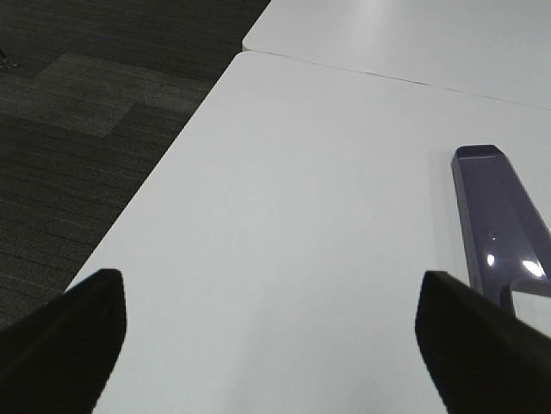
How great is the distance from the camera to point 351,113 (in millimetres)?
534

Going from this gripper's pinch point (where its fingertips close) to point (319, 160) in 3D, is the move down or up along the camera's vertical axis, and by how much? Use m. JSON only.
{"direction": "up", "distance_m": 0.063}

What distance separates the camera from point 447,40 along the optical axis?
64.4 centimetres

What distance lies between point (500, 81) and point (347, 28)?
23.1 cm

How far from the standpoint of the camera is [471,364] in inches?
3.74

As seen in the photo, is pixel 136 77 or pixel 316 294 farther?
pixel 136 77

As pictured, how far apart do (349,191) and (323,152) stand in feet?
0.205

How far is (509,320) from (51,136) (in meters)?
1.742

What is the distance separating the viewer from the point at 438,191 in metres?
0.459

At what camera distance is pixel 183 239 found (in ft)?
1.339

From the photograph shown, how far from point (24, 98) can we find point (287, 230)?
1.691 metres

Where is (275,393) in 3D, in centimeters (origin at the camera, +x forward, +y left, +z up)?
(32.4, -0.2, -15.5)

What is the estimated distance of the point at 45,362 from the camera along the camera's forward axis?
0.080m

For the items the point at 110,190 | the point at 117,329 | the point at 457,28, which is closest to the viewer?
the point at 117,329

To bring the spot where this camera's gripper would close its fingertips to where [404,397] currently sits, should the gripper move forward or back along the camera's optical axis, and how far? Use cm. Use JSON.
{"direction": "forward", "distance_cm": 20.2}

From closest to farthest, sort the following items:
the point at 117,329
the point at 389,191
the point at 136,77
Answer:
the point at 117,329, the point at 389,191, the point at 136,77

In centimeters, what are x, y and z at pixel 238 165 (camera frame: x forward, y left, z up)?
(47.2, 4.0, 2.6)

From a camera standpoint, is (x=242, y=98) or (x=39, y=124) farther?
(x=39, y=124)

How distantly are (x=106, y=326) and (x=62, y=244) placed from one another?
1.324 meters

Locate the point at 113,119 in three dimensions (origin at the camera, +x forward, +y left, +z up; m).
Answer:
(1.661, 0.624, 0.267)

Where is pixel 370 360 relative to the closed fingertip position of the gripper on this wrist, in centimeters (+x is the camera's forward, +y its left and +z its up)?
(22.0, -7.7, -10.6)

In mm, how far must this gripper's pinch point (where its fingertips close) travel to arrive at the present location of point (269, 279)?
269

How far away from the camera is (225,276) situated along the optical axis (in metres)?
0.385

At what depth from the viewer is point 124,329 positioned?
0.120m

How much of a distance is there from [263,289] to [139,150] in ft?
4.249

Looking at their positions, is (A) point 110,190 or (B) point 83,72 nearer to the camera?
(A) point 110,190

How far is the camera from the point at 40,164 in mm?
1491
